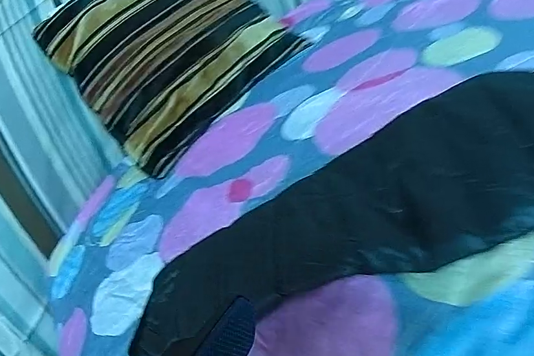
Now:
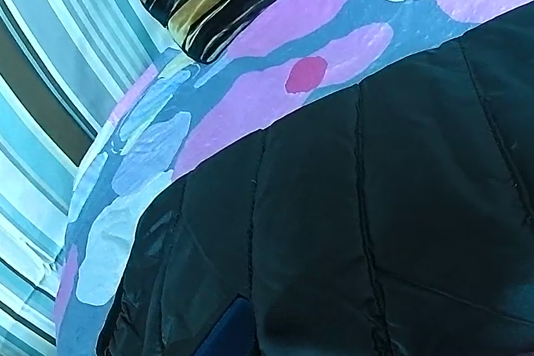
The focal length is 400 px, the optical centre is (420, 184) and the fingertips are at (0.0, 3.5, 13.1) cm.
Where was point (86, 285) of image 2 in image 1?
[102, 325]
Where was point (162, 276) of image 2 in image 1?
[176, 306]
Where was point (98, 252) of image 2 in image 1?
[108, 305]
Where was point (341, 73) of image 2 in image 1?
[261, 189]
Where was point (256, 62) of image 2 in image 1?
[203, 180]
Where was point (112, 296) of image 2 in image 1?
[131, 325]
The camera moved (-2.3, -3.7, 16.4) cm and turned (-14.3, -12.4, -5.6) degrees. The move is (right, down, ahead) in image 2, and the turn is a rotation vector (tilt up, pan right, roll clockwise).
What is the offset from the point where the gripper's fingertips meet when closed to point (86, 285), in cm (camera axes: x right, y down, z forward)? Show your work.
Match in image 1: (102, 325)
Lens distortion: too large to triangulate
Depth ≈ 18.8 cm
Right of the camera ≈ -22.0 cm
Down from the camera ≈ 6.6 cm
From the fingertips = (right, down, depth) − fingertips = (-22.0, 6.6, 18.8) − (0.0, 3.5, 13.1) = (-22.0, 3.1, 5.7) cm
Would the fingertips close on that exact spot? no
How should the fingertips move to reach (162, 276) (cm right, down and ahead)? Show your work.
Match in image 1: (176, 306)
Lens distortion: too large to triangulate
Depth ≈ 14.2 cm
Right of the camera ≈ -11.1 cm
Down from the camera ≈ 3.9 cm
From the fingertips = (right, down, depth) − fingertips = (-11.1, 3.9, 14.2) − (0.0, 3.5, 13.1) = (-11.1, 0.4, 1.1) cm
Would the fingertips close on that exact spot? no
